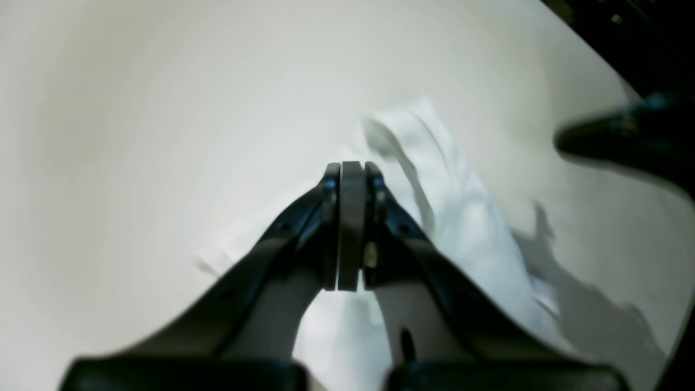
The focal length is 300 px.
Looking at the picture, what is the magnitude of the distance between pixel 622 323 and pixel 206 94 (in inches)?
17.87

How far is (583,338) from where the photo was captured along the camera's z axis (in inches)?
10.34

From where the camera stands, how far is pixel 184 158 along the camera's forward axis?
0.776ft

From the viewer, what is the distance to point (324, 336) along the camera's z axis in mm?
203

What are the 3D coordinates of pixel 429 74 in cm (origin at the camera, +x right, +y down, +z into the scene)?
(9.8, -16.1, 38.1)

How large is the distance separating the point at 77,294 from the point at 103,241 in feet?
0.114

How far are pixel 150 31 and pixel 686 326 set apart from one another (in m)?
0.631

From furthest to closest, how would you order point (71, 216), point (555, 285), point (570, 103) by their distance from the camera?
point (570, 103)
point (555, 285)
point (71, 216)

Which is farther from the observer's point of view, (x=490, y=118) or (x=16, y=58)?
(x=490, y=118)

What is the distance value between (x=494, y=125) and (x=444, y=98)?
0.071 meters

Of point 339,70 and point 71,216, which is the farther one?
point 339,70

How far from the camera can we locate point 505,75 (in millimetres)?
429

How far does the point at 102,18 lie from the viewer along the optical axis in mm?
282

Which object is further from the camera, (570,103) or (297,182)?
(570,103)

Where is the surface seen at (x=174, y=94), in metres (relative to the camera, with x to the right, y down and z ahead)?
(-0.160, -0.094, 0.263)

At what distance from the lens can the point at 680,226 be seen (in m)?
0.380

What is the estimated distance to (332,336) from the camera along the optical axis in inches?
8.03

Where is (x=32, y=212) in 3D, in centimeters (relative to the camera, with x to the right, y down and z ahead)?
(-21.1, 0.9, 19.0)

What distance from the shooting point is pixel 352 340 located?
0.207 meters

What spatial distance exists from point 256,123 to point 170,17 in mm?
162

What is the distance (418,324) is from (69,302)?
0.711 ft

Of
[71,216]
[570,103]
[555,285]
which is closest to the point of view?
[71,216]

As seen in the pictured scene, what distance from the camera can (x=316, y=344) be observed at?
199 mm
